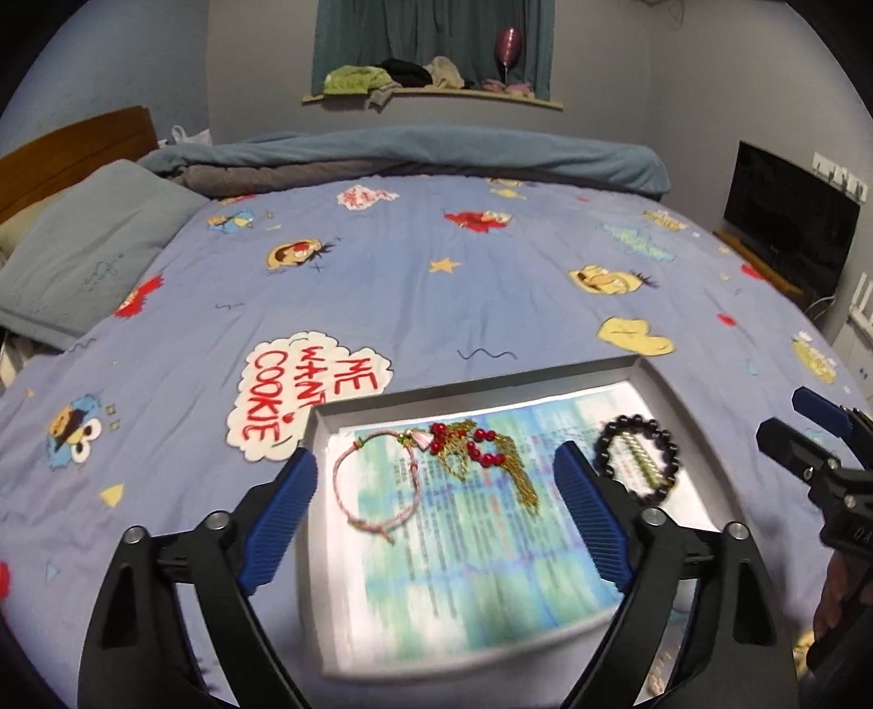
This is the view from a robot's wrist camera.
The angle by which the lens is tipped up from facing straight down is 48 degrees.
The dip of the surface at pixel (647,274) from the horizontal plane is 0 degrees.
